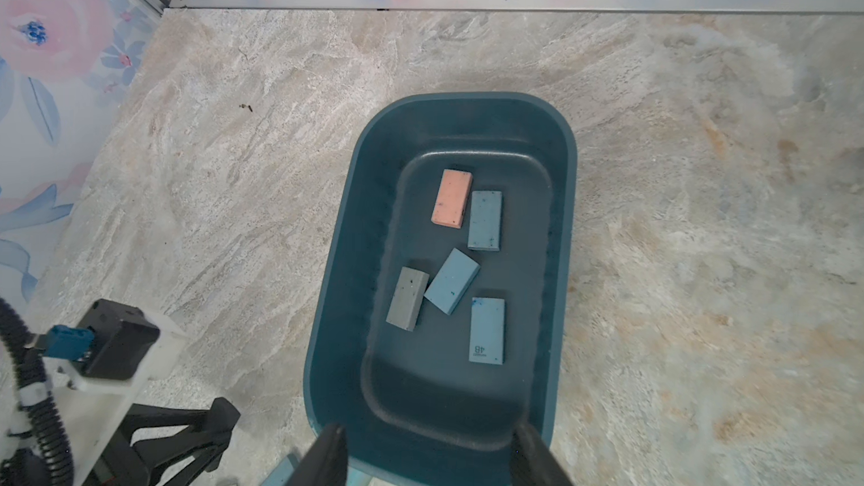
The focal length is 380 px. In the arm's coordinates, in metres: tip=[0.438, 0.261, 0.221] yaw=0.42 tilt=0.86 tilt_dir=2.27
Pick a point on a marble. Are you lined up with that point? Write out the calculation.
Marble: at (778, 428)
Going straight down, the gripper lands at: (516, 403)
Offset right in the picture: about 0.155 m
Offset up in the picture: about -0.009 m
Picture right, in the arm's axes = (cos(yaw), sin(yaw)) = (cos(0.42), sin(0.42)) = (0.913, 0.408)
Picture up, in the arm's axes = (-sin(yaw), cos(yaw)) = (-0.408, 0.913)
Move = offset right * picture right + offset up * picture up = 0.155 * (0.913, 0.408) + (-0.009) * (-0.408, 0.913) = (0.145, 0.055) m
Goal = tip + move = (0.438, 0.261) + (0.145, 0.055) = (0.583, 0.316) m
Length of the move = sqrt(0.145^2 + 0.055^2) = 0.155 m
Lined up (within 0.02 m)? 0.155 >= 0.02, so no
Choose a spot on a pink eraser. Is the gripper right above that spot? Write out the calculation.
Pink eraser: at (453, 190)
Going straight down, the gripper lands at: (516, 403)
Offset right in the picture: about -0.040 m
Offset up in the picture: about 0.154 m
Picture right, in the arm's axes = (cos(yaw), sin(yaw)) = (cos(0.42), sin(0.42)) = (0.913, 0.408)
Picture up, in the arm's axes = (-sin(yaw), cos(yaw)) = (-0.408, 0.913)
Move = offset right * picture right + offset up * picture up = -0.040 * (0.913, 0.408) + 0.154 * (-0.408, 0.913) = (-0.099, 0.124) m
Goal = tip + move = (0.438, 0.261) + (-0.099, 0.124) = (0.339, 0.385) m
Length of the move = sqrt((-0.099)^2 + 0.124^2) = 0.159 m
Lined up (within 0.02 m)? 0.159 >= 0.02, so no
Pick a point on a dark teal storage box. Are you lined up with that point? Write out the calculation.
Dark teal storage box: at (427, 409)
Going straight down, the gripper lands at: (516, 403)
Offset right in the picture: about -0.066 m
Offset up in the picture: about -0.006 m
Picture right, in the arm's axes = (cos(yaw), sin(yaw)) = (cos(0.42), sin(0.42)) = (0.913, 0.408)
Picture up, in the arm's axes = (-sin(yaw), cos(yaw)) = (-0.408, 0.913)
Move = offset right * picture right + offset up * picture up = -0.066 * (0.913, 0.408) + (-0.006) * (-0.408, 0.913) = (-0.058, -0.032) m
Goal = tip + move = (0.438, 0.261) + (-0.058, -0.032) = (0.380, 0.229) m
Length of the move = sqrt((-0.058)^2 + (-0.032)^2) = 0.066 m
Lined up (within 0.02 m)? 0.066 >= 0.02, so no
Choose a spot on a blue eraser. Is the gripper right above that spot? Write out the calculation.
Blue eraser: at (450, 284)
Going straight down, the gripper lands at: (516, 403)
Offset right in the picture: about -0.044 m
Offset up in the picture: about 0.080 m
Picture right, in the arm's axes = (cos(yaw), sin(yaw)) = (cos(0.42), sin(0.42)) = (0.913, 0.408)
Picture up, in the arm's axes = (-sin(yaw), cos(yaw)) = (-0.408, 0.913)
Move = offset right * picture right + offset up * picture up = -0.044 * (0.913, 0.408) + 0.080 * (-0.408, 0.913) = (-0.073, 0.055) m
Goal = tip + move = (0.438, 0.261) + (-0.073, 0.055) = (0.365, 0.316) m
Length of the move = sqrt((-0.073)^2 + 0.055^2) = 0.091 m
Lined up (within 0.02 m)? 0.091 >= 0.02, so no
